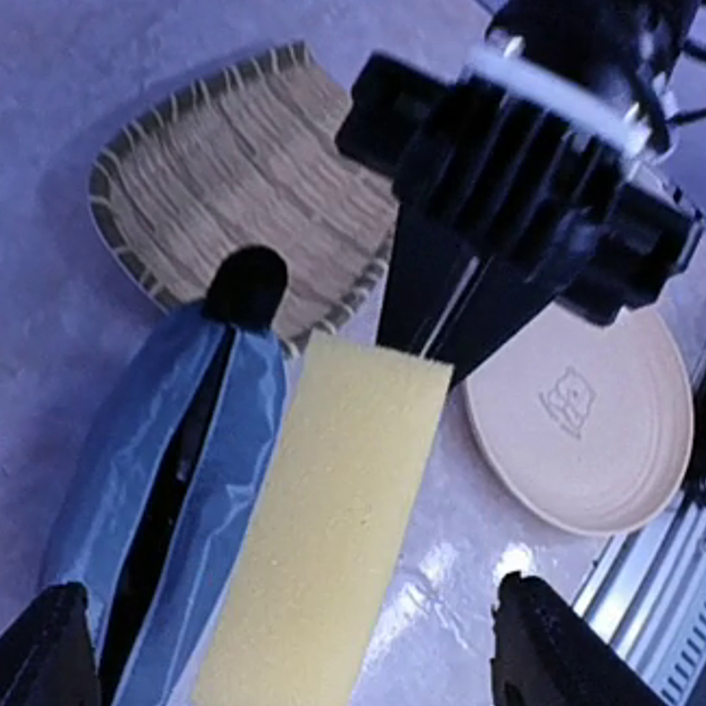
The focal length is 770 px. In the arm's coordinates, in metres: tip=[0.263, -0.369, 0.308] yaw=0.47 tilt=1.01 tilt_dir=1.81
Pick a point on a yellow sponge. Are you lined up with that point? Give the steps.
Yellow sponge: pixel (322, 541)
Going straight down, the gripper lands at: (112, 627)
Error right in the image: about 0.022 m
Error up in the image: about 0.017 m
Image right, in the arm's axes = (cos(yaw), sin(yaw)) = (cos(0.47), sin(0.47)) = (0.892, 0.453)
Image up, in the arm's axes = (-sin(yaw), cos(yaw)) = (-0.453, 0.892)
Move = error right * image right + error up * image up = 0.022 * (0.892, 0.453) + 0.017 * (-0.453, 0.892) = (0.012, 0.025) m
Goal = tip + move = (0.263, -0.369) + (0.012, 0.025) = (0.275, -0.344) m
Distance to move = sqrt(0.012^2 + 0.025^2) = 0.028 m
Lined up (within 0.02 m)? 0.028 >= 0.02, so no
